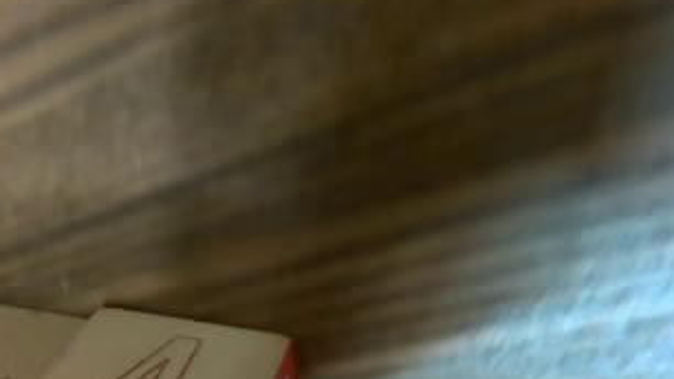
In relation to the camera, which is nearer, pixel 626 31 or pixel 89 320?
pixel 626 31

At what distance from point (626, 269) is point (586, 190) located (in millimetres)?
12

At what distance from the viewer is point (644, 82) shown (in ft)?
0.249

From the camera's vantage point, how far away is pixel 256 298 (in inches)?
3.88

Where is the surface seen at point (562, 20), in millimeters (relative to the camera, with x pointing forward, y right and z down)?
(75, 23, -17)

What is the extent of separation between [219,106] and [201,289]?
2.8cm

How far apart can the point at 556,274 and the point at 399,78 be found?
3.0cm

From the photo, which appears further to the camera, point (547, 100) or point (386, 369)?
point (386, 369)

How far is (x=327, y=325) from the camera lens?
9.8 cm

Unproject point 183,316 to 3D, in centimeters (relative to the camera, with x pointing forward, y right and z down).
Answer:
(10.3, -2.3, 1.9)

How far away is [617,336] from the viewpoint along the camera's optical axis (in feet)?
0.293

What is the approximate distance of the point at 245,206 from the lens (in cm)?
9.2

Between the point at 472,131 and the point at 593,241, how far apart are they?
0.064ft

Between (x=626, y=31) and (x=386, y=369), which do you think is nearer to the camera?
(x=626, y=31)

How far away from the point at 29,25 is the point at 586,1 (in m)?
0.064

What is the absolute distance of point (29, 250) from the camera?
103mm

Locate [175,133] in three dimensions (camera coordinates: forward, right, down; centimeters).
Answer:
(9.0, -2.0, -0.7)

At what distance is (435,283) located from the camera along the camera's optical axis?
9.2 centimetres

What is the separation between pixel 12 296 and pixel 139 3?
0.054 metres

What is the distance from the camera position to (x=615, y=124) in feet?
0.257

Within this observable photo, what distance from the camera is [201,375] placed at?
0.303ft
